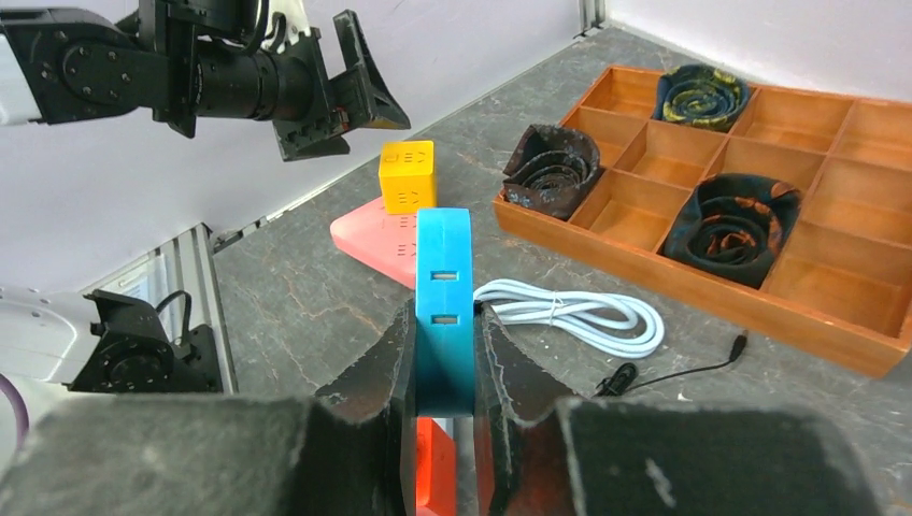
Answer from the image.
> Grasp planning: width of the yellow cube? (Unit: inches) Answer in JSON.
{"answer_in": 2.3}
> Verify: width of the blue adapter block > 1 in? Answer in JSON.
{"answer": false}
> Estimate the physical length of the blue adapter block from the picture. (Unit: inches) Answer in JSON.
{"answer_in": 2.4}
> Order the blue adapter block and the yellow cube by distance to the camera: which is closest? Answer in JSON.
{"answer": "blue adapter block"}
